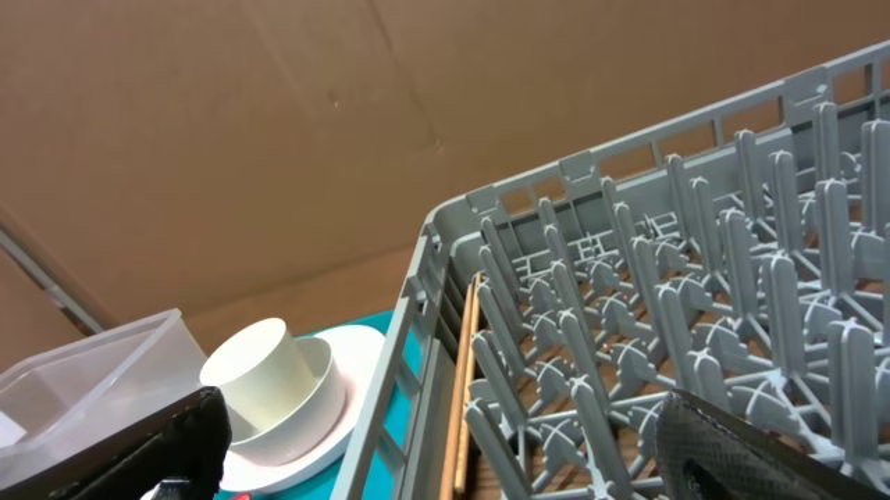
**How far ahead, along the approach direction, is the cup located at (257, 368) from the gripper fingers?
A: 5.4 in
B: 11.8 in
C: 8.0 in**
C

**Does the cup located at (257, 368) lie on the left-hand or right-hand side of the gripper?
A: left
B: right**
A

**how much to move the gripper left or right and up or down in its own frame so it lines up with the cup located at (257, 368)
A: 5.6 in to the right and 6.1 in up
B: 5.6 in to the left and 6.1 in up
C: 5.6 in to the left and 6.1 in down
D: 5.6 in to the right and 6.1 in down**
C

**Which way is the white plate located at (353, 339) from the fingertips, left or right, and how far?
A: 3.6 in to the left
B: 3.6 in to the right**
A

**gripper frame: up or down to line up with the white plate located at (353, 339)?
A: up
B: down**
B

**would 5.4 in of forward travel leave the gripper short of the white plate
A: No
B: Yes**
B

